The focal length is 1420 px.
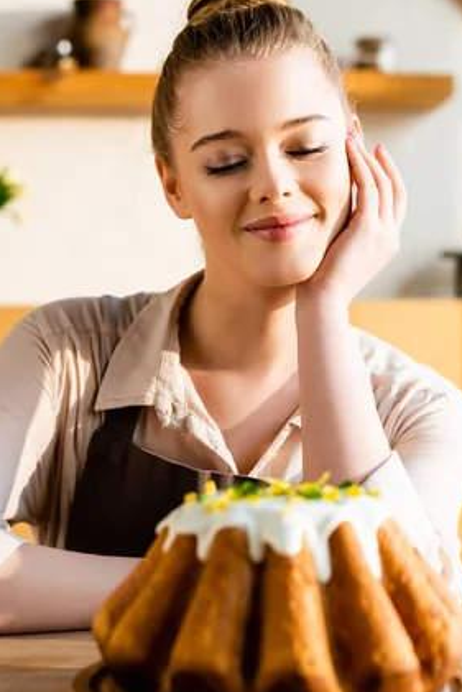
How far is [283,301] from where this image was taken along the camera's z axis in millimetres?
1679

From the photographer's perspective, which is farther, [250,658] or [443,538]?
[443,538]

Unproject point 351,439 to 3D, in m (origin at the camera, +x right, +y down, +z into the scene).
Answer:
(0.12, 0.09, 1.42)

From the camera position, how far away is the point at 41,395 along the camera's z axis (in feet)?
5.42

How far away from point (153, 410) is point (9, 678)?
26.5 inches

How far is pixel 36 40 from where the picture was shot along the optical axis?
12.3 ft

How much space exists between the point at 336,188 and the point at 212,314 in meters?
0.24

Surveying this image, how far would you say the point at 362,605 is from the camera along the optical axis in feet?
2.68

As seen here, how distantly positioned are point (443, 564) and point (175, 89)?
674mm

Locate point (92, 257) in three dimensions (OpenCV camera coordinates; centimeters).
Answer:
(-37, -24, 377)

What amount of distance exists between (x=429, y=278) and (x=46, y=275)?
103 centimetres

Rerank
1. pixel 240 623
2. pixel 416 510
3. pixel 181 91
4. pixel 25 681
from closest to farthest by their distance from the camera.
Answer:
pixel 240 623
pixel 25 681
pixel 416 510
pixel 181 91

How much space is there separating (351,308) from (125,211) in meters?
0.74

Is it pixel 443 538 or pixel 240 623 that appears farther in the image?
pixel 443 538

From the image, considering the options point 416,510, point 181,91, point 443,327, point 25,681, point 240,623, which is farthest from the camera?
point 443,327

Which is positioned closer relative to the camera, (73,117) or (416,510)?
(416,510)

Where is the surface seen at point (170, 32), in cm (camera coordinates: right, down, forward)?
(-16, -84, 378)

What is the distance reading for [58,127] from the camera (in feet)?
12.4

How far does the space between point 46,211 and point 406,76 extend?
1.01m

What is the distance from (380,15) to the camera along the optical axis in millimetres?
3805

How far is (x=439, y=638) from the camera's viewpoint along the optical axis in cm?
84

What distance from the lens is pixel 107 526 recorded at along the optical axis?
1.64m

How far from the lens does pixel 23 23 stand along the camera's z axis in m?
3.74
